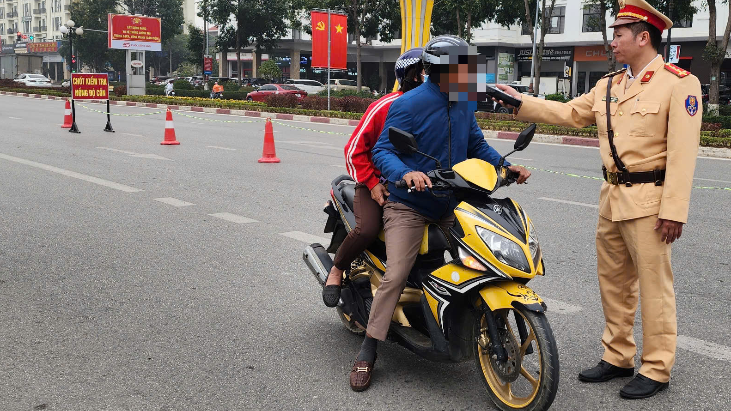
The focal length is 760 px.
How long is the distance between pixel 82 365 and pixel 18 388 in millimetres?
307

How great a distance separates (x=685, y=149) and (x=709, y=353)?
128 cm

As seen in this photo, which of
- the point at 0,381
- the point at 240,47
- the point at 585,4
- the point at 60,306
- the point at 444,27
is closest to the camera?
the point at 0,381

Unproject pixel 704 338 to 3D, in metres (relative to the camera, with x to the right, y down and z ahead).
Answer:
(1.82, 0.72, 3.93)

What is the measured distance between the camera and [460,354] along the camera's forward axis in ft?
10.7

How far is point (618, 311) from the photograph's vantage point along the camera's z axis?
11.3 feet

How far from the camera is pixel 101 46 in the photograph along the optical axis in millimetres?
63780

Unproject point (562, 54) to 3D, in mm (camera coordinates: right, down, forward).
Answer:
(11314, -8713, 42410)

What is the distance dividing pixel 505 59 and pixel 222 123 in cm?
2658

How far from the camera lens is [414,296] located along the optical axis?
3.44 meters

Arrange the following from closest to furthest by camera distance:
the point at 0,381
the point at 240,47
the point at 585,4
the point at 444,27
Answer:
1. the point at 0,381
2. the point at 585,4
3. the point at 444,27
4. the point at 240,47

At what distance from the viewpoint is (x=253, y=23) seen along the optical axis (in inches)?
2015

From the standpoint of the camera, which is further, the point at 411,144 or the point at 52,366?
the point at 52,366

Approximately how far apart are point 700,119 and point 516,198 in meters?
5.31

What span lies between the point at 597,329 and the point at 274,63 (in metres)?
48.5

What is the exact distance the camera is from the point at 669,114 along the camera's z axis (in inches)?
121

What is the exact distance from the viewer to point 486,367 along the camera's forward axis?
10.6 feet

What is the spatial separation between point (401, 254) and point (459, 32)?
31361 millimetres

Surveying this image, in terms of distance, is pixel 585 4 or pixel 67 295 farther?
pixel 585 4

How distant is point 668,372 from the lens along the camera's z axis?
3267 millimetres

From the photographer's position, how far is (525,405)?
3025mm

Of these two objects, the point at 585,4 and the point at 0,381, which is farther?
the point at 585,4

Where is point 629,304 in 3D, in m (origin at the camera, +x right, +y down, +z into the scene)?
(1.23, 0.46, 3.45)
